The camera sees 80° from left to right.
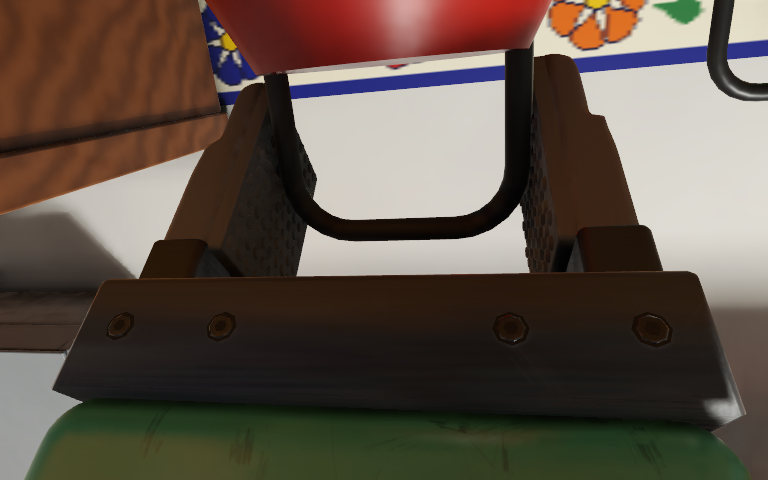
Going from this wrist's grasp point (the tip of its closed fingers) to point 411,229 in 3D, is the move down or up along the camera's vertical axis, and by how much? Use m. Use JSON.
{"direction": "down", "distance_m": 0.029}

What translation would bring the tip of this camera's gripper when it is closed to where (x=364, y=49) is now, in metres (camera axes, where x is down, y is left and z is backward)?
(0.001, 0.009, 0.053)

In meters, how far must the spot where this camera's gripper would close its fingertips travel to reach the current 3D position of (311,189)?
0.036

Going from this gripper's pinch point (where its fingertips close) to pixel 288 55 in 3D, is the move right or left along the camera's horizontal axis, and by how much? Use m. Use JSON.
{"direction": "left", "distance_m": 0.023}

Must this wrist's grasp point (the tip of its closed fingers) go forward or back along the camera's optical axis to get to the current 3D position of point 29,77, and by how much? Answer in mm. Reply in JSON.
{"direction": "forward", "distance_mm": 93}

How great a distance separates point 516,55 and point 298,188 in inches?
2.33

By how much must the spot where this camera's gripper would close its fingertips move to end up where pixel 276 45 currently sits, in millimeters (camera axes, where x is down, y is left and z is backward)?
(-2, 25, 49)

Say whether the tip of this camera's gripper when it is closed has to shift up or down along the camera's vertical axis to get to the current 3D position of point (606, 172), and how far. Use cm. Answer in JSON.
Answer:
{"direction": "down", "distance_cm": 1.9}

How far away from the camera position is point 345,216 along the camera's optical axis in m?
0.417

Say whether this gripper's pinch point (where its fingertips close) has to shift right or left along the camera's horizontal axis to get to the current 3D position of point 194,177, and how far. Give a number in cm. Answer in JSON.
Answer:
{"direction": "left", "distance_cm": 4.8}

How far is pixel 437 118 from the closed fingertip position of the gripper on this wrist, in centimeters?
25.7

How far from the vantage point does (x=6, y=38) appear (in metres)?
0.209

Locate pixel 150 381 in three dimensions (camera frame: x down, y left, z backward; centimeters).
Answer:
(2.1, 3.4, -6.7)

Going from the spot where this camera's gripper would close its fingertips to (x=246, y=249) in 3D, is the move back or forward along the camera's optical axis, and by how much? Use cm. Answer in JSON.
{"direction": "back", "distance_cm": 2.8}

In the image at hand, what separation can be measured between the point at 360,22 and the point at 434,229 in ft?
0.179

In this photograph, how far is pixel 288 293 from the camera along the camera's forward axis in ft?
0.235

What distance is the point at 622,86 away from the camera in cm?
34.1

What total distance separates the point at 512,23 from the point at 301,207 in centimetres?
6.4

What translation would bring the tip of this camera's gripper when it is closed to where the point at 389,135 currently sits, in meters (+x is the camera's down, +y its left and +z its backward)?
(-0.057, 0.002, -0.256)

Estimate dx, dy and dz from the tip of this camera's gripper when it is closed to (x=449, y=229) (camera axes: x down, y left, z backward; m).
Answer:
(0.029, -0.010, 0.016)
